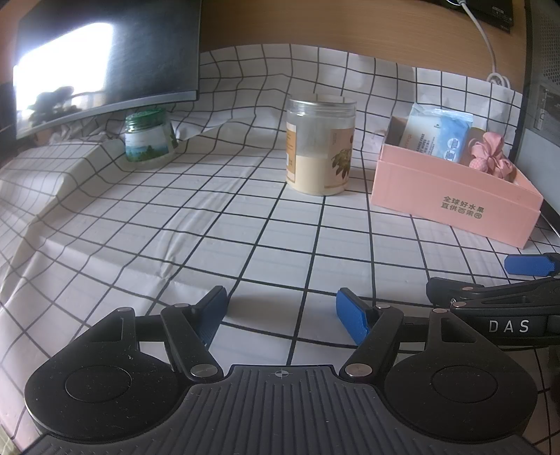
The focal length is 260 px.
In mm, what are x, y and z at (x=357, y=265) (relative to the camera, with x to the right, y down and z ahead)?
(57, 25, 186)

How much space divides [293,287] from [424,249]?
0.398 feet

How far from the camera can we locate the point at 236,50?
14.32 inches

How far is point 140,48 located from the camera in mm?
302

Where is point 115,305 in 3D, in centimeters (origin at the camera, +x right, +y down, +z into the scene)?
(-11.1, 5.1, 14.7)

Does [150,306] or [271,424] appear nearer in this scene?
[271,424]

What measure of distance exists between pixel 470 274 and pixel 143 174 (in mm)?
399

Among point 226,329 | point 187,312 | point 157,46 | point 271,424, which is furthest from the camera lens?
point 157,46

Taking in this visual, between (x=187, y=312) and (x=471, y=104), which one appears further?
(x=471, y=104)

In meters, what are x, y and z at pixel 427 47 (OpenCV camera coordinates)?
(0.250, -0.311, 0.310)

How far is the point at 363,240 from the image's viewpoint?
0.693 ft

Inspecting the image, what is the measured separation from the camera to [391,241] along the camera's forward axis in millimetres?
209

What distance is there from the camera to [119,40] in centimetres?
29.9

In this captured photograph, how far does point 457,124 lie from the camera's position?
237mm

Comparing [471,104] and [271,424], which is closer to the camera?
[271,424]

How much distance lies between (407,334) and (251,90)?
43.3cm

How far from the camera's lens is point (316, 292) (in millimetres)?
165

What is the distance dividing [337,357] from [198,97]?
0.363 meters

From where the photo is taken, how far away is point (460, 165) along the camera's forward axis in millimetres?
195

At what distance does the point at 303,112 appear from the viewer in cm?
22.9

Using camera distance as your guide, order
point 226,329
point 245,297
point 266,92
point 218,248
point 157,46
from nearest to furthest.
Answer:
point 226,329, point 245,297, point 218,248, point 157,46, point 266,92

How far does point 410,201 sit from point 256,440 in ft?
0.815

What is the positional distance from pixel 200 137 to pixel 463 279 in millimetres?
404
